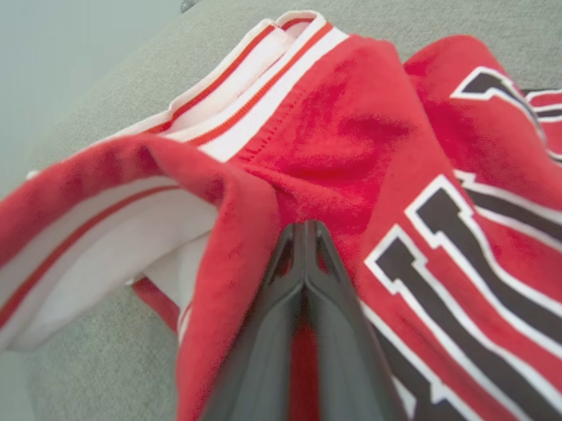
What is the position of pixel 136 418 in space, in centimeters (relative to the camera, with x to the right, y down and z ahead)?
(-5.7, 8.3, 13.7)

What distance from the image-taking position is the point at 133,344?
0.16m

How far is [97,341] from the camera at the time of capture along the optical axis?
0.17 metres

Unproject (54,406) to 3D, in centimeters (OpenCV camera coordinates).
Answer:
(-10.8, 9.4, 16.5)

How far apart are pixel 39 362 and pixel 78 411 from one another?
0.05 m

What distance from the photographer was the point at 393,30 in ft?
0.67

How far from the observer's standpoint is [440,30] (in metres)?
0.19

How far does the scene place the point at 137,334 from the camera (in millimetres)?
158

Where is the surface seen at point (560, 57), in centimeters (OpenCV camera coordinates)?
(12.5, -6.9, 14.5)

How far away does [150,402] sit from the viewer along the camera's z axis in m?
0.14

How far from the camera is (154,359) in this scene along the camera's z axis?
147 mm

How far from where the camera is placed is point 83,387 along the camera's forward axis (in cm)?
16.0

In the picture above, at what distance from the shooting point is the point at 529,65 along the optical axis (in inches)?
5.85
